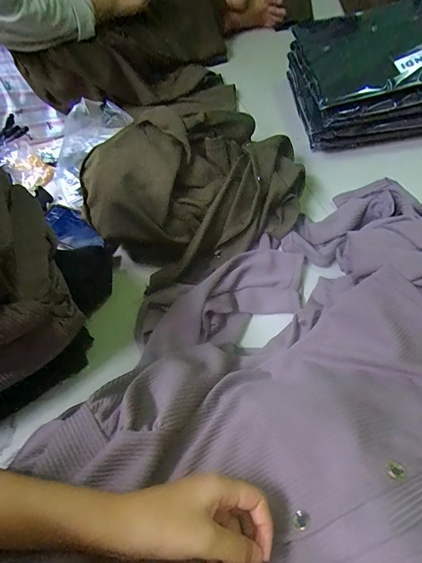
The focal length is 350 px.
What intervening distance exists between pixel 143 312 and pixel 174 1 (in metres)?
0.67

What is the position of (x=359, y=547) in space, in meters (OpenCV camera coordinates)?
(0.104, 0.186, 0.245)

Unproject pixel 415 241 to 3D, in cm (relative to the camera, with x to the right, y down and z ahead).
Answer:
(24.7, -4.9, 42.2)

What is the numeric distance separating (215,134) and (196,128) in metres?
0.03

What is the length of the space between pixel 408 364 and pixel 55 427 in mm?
340

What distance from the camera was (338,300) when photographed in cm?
43.4

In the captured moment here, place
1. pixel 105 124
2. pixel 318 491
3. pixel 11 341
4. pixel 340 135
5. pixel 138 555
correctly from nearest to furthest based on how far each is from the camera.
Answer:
pixel 138 555
pixel 318 491
pixel 11 341
pixel 340 135
pixel 105 124

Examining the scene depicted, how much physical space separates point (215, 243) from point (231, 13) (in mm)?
628

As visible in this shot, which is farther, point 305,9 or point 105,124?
point 305,9

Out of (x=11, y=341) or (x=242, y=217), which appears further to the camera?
(x=242, y=217)

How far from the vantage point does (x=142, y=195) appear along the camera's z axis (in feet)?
1.67

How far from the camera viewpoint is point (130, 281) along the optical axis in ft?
1.83

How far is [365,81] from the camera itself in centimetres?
61.6

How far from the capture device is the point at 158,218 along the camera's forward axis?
524mm

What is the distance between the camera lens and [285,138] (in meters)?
0.58

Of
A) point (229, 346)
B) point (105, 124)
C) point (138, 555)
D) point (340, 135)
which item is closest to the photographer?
point (138, 555)

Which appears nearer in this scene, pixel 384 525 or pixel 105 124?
pixel 384 525

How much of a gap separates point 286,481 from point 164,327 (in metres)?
0.25

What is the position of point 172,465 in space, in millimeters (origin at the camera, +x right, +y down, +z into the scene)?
(-32, 152, 288)

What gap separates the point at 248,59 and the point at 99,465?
0.89m

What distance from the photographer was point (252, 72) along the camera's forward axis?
2.706 ft

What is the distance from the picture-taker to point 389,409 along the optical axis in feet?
1.03

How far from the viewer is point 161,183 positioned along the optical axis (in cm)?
51.2
